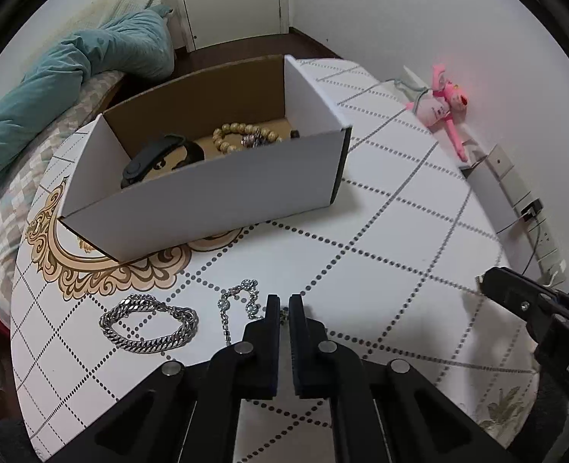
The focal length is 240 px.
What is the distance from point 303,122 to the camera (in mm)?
177

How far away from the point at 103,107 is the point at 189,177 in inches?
28.89

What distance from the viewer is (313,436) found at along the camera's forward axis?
0.327 feet

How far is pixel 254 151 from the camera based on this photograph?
0.351ft

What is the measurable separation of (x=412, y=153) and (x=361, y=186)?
81mm

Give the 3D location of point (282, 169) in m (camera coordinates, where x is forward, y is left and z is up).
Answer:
(0.125, 0.001, 0.034)

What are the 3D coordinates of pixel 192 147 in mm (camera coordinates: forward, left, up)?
(166, 72, 66)

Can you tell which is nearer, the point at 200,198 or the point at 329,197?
the point at 200,198

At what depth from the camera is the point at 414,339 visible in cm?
12.5

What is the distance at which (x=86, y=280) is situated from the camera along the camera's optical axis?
14.7 centimetres

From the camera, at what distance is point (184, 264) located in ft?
0.51

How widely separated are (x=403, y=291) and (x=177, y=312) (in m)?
0.15

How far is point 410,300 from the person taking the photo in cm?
13.8

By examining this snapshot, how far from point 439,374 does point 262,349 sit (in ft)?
0.43

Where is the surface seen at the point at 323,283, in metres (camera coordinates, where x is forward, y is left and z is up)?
(0.146, -0.025, -0.033)

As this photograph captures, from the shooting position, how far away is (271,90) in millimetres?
191

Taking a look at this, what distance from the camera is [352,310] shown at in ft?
0.45

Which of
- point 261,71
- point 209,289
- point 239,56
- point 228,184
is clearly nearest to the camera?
point 228,184

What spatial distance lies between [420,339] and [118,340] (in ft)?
0.69

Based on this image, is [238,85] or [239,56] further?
[239,56]

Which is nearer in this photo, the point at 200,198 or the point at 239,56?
the point at 200,198

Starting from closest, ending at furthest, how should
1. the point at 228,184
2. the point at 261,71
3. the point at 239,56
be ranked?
1. the point at 228,184
2. the point at 261,71
3. the point at 239,56

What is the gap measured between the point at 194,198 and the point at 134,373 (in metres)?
0.13
